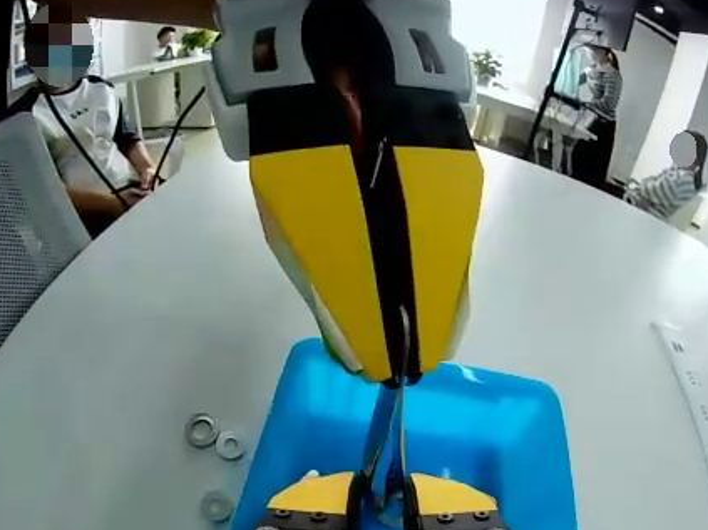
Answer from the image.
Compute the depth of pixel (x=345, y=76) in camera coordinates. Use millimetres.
Around 87 mm
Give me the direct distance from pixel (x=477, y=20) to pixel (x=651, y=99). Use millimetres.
Around 2125 mm
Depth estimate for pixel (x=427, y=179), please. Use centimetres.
Around 7.1 cm
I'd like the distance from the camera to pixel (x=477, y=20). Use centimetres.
Around 287.6 cm
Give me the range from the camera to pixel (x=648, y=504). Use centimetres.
Around 12.4 cm
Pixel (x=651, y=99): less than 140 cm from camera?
No
